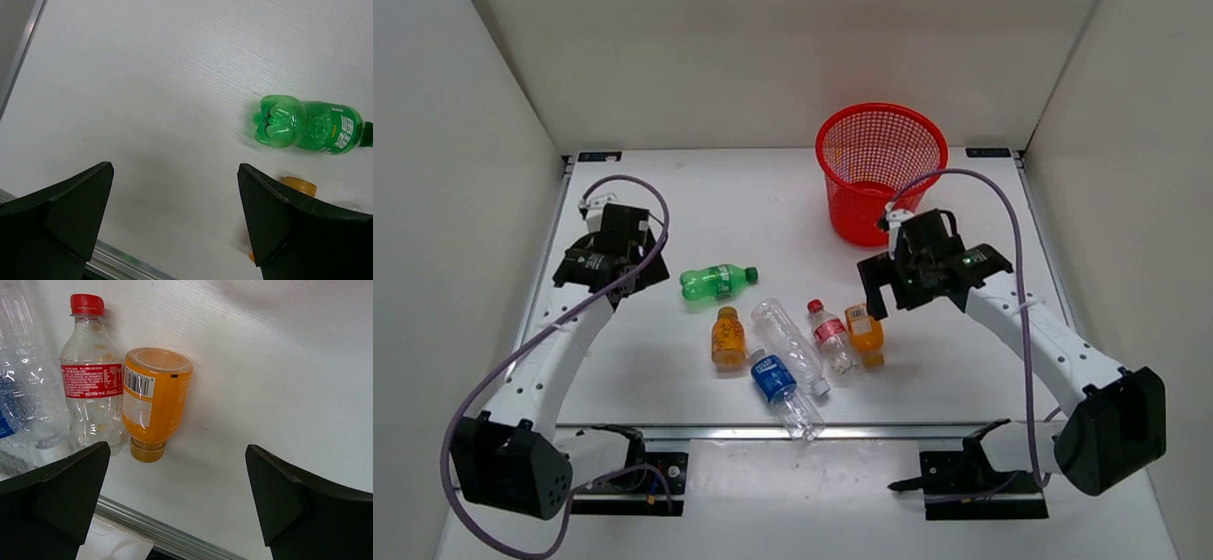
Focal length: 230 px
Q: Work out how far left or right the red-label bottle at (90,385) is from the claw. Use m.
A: 0.084 to the left
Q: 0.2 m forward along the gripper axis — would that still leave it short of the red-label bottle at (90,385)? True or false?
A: false
